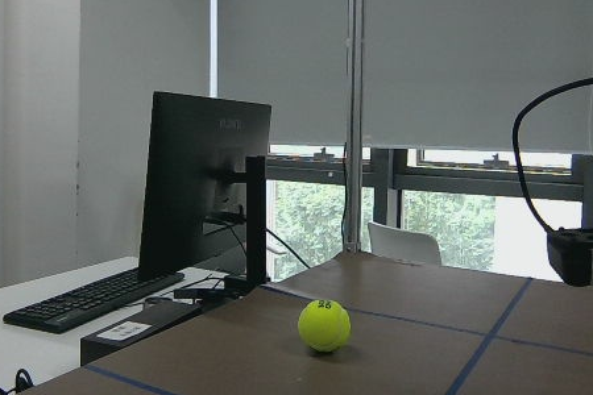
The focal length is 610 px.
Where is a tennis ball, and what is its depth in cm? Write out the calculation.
Location: (323, 320)
Endpoints: (298, 325), (349, 325)
Apparent span = 349 - 298 = 51 px
Real span ≈ 6.7 cm
Depth = focal length * real span / apparent span = 610 * 6.7 / 51 = 80.1 cm
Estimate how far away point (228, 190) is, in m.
1.271
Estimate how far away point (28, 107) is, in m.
2.401
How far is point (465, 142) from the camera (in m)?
2.529
